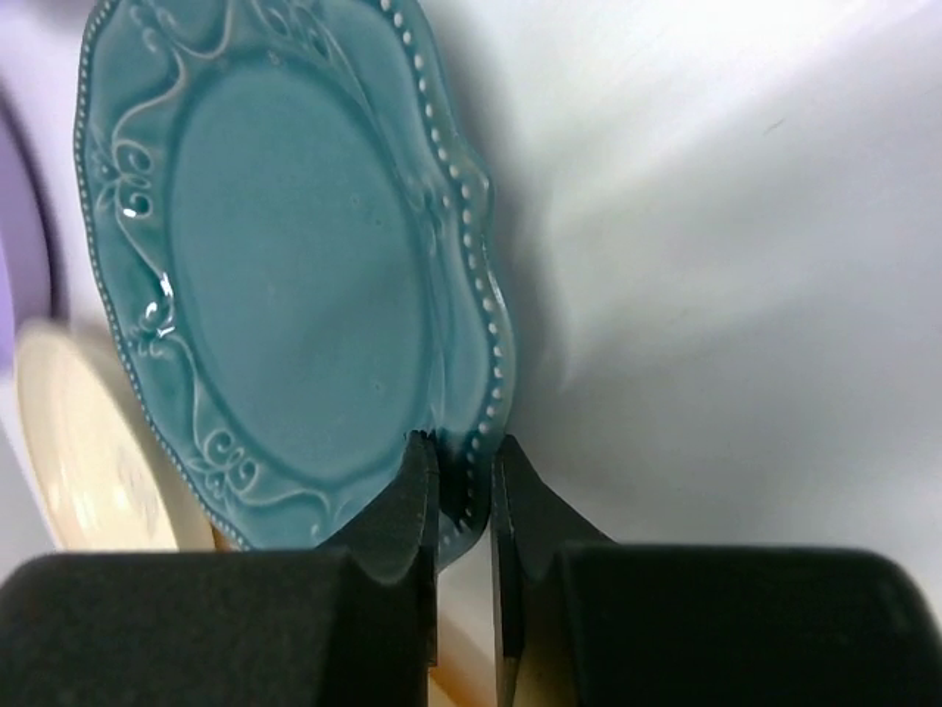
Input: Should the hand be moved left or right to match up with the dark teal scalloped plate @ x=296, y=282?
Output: Left
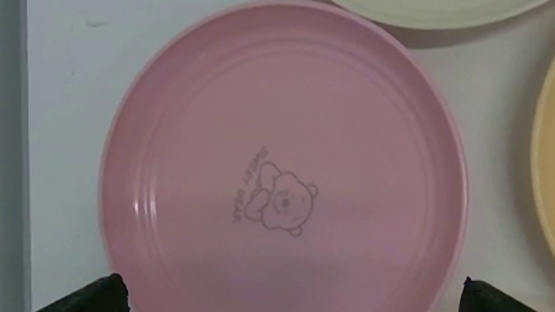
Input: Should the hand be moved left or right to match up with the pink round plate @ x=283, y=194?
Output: Left
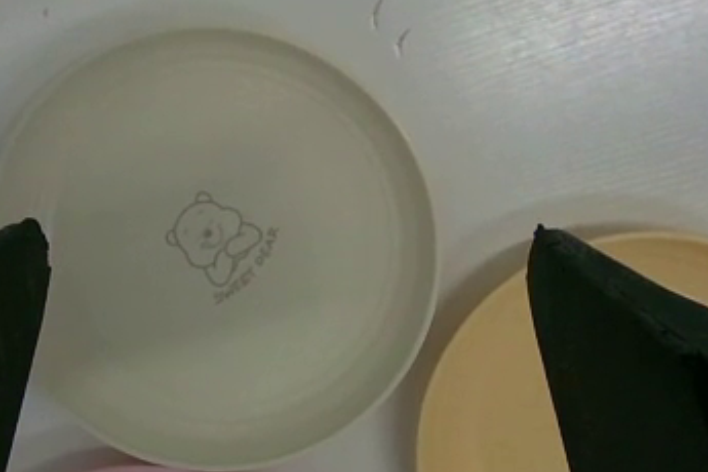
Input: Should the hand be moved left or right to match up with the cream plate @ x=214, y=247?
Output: Left
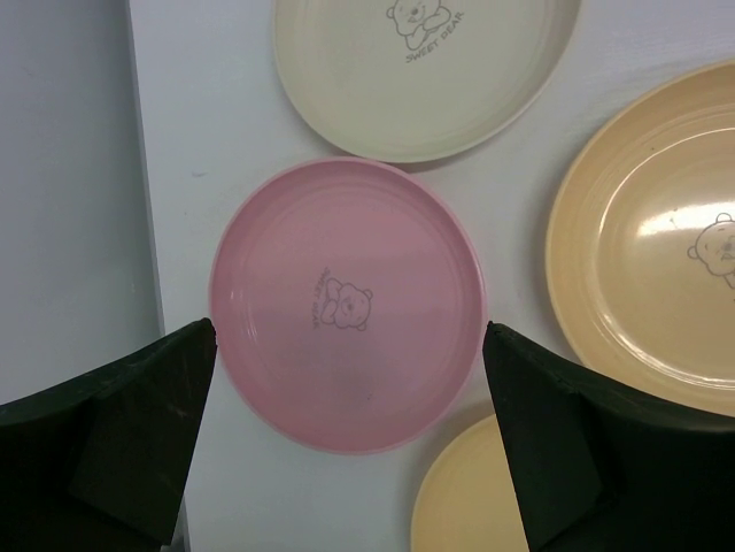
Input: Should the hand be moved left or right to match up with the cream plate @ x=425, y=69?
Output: Right
